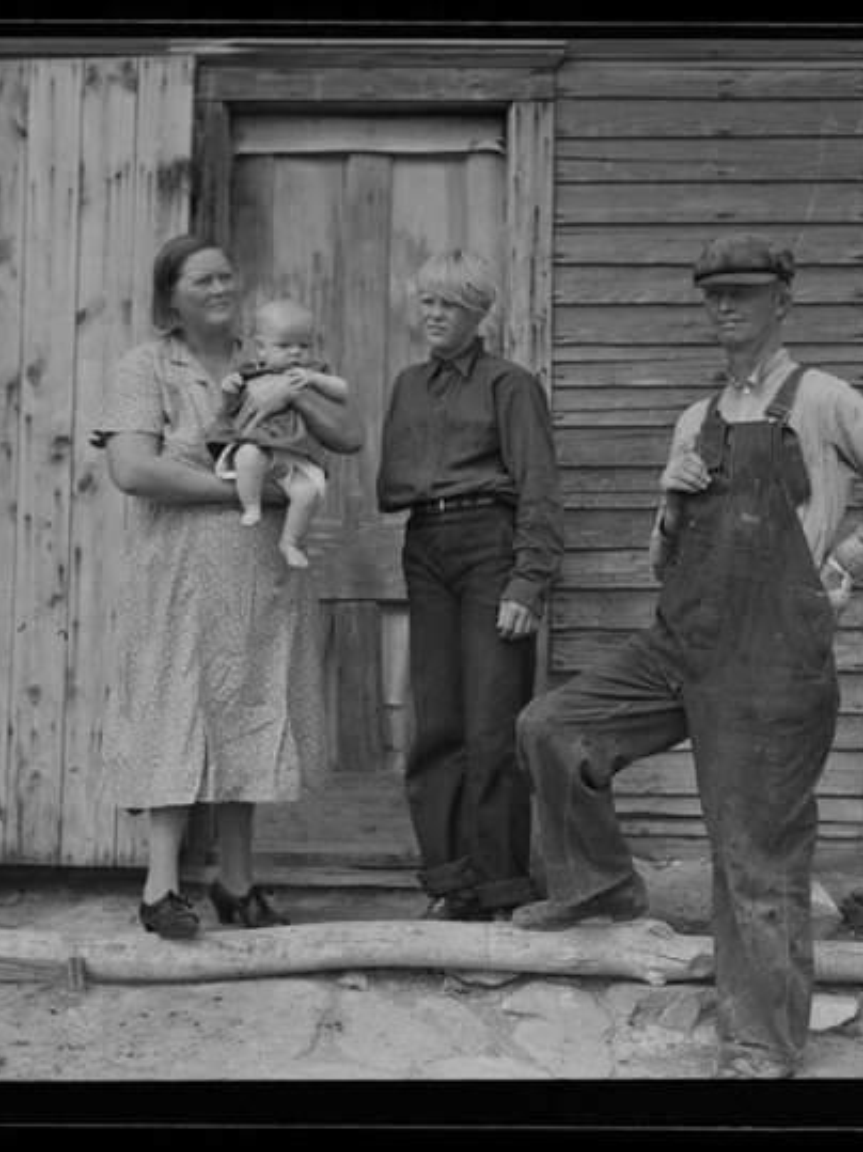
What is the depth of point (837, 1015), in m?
4.730
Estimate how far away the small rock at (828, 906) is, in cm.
514.1
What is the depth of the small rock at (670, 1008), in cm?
469.5
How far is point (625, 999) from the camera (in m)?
4.750
